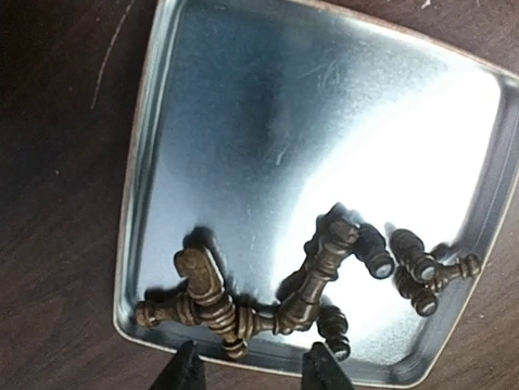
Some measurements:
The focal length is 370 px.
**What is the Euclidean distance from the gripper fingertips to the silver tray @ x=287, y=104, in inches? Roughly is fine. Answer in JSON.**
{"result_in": 4}

